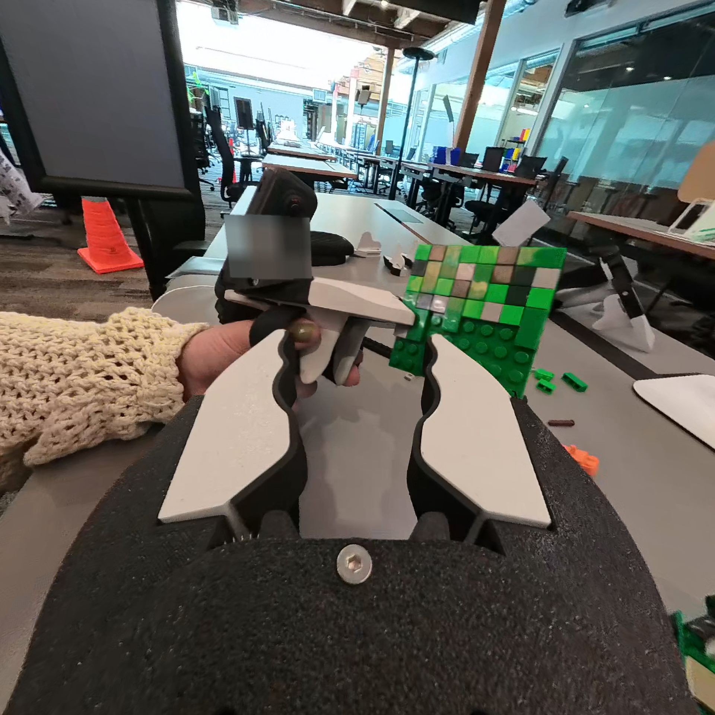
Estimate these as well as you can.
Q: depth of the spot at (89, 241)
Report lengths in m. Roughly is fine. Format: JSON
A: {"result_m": 2.0}
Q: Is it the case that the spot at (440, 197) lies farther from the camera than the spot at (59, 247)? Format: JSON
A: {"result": true}
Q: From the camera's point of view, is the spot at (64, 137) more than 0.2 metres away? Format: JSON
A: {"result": true}
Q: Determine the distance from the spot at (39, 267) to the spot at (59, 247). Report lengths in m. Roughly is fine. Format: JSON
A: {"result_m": 0.4}
